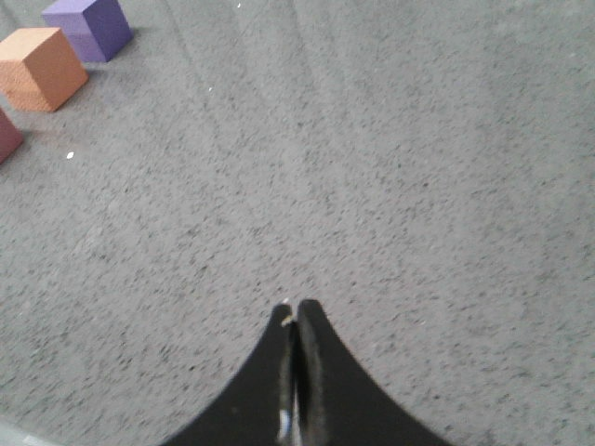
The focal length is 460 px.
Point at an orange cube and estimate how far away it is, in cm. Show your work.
Position in the image: (42, 72)
Edges: (44, 28), (44, 111)
Size in the image = 111 − 28 = 83 px
Actual size ≈ 8.4 cm
Distance from the camera = focal length × actual size / size in the image = 460 × 8.4 / 83 = 46.6 cm
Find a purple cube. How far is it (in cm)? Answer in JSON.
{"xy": [96, 28], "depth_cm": 51.9}
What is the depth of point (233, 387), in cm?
7.6
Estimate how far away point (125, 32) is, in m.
0.561
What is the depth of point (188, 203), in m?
0.351
